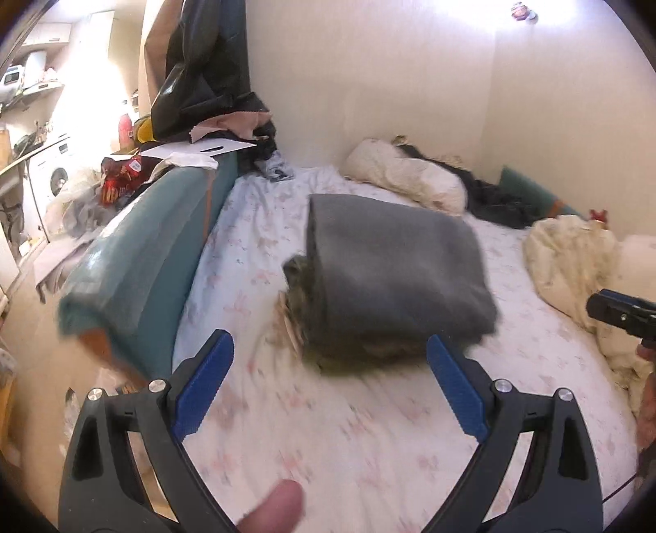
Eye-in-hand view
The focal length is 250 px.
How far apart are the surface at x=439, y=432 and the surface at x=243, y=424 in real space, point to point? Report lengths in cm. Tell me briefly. Just about 28.5 centimetres.
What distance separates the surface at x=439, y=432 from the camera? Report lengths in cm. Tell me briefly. The camera is 29.3 centimetres from the surface at x=439, y=432.
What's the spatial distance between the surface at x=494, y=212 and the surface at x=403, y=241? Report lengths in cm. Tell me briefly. Estimated: 89.4 centimetres.
